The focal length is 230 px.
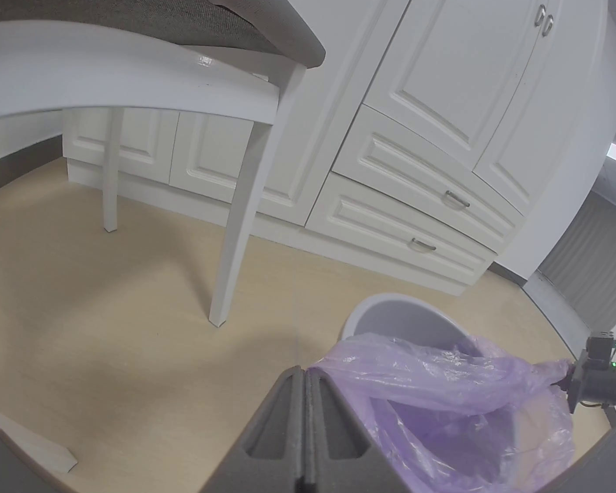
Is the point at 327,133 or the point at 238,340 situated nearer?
the point at 238,340

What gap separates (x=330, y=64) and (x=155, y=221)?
1.921 ft

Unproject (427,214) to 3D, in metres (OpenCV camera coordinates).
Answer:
(0.368, -0.102, 0.651)

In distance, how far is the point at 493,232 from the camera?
2.310ft

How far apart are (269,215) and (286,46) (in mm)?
513

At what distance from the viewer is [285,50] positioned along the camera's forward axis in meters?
0.14

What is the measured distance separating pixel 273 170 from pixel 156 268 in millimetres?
364

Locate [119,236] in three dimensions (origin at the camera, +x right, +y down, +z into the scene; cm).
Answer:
(-45.1, -2.8, 44.6)

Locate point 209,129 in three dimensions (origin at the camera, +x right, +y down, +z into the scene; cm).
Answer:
(-23.8, -28.6, 48.8)

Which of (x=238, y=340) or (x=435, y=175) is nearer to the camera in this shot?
(x=238, y=340)

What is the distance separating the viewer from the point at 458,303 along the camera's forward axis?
866 millimetres

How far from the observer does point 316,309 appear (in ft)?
1.73

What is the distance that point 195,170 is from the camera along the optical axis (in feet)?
1.78

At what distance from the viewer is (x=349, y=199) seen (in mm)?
620

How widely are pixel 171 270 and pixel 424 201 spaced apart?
692mm

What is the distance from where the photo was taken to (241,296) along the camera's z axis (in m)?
0.47

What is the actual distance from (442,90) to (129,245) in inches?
33.38

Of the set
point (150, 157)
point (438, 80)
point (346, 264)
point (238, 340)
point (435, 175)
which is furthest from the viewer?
point (346, 264)

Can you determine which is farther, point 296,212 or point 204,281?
point 296,212

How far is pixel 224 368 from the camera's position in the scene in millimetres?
324

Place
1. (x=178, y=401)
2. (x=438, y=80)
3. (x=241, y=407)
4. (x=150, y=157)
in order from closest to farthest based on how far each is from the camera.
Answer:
(x=178, y=401), (x=241, y=407), (x=438, y=80), (x=150, y=157)

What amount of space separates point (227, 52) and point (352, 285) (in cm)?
61.1

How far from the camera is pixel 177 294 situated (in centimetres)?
40.0
